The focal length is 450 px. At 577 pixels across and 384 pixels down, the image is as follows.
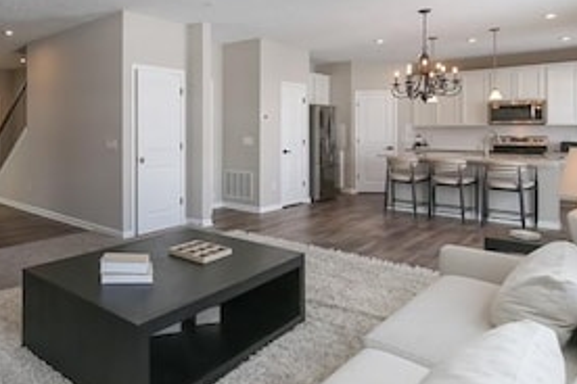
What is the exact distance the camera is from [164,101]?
207 inches

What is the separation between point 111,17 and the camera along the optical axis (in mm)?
4651

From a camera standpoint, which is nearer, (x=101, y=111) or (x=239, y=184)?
(x=101, y=111)

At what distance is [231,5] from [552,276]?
3886 millimetres

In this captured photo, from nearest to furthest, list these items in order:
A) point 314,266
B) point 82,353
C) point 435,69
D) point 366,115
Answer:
point 82,353 < point 314,266 < point 435,69 < point 366,115

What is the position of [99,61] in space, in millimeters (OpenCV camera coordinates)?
(-2241, -1551, 4834)

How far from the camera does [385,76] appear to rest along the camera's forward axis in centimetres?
948

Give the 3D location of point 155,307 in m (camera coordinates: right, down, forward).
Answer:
(-0.60, 0.50, 1.95)

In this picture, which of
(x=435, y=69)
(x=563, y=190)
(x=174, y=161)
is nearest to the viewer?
(x=563, y=190)

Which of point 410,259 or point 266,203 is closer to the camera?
point 410,259

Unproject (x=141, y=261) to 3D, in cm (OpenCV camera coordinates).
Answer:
(-76, 35, 223)

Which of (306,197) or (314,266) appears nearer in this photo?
(314,266)

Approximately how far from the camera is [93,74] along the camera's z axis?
4920 millimetres

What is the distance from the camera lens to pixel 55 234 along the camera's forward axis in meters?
4.74

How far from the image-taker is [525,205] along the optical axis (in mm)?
6961

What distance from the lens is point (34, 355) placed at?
2217 millimetres

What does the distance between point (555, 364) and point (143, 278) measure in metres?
1.56

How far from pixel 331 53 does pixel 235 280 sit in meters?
6.70

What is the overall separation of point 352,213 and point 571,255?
15.9ft

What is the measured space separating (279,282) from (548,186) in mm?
4986

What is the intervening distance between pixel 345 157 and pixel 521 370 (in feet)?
27.3

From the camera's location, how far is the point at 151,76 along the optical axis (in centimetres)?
502

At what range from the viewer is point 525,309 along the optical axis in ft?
6.55
